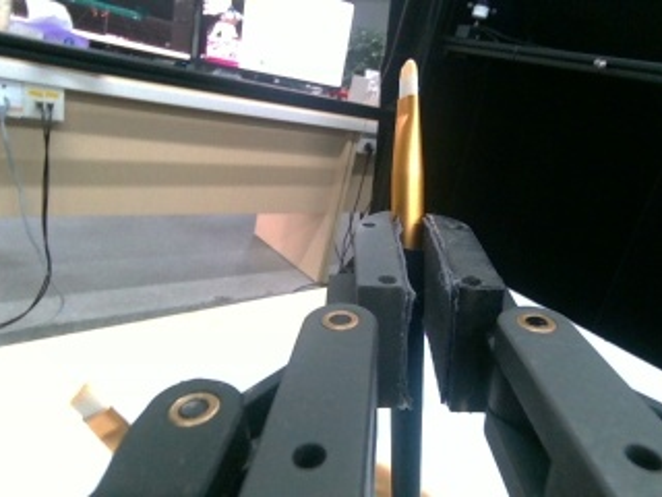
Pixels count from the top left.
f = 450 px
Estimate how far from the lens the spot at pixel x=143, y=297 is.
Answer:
1670 mm from the camera.
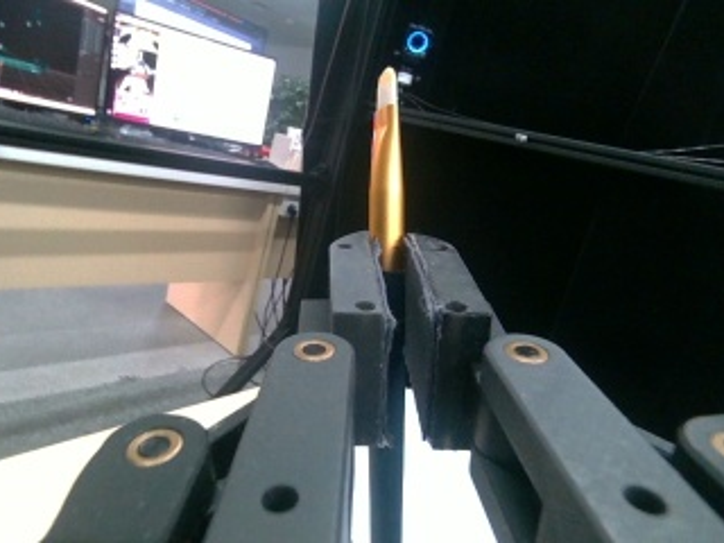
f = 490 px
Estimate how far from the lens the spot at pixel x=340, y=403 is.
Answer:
63 mm from the camera.
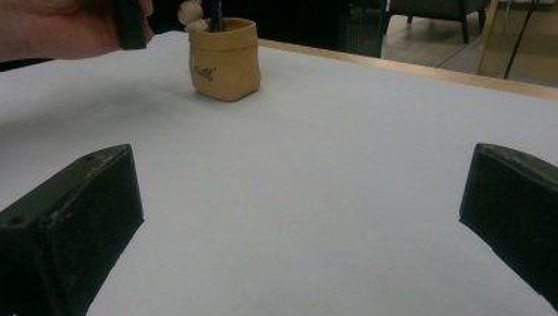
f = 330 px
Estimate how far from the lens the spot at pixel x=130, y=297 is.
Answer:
170 mm from the camera.
